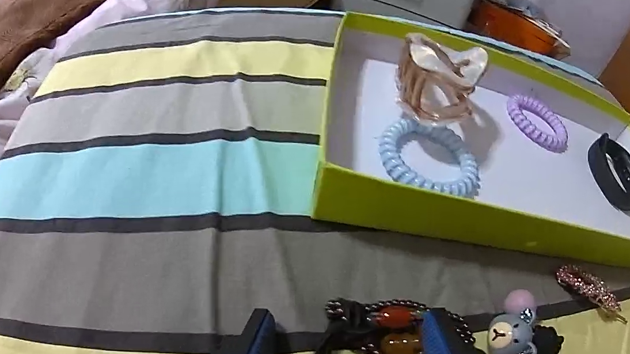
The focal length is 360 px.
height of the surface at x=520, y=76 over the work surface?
approximately 19 mm

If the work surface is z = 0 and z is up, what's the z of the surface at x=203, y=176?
approximately 0 mm

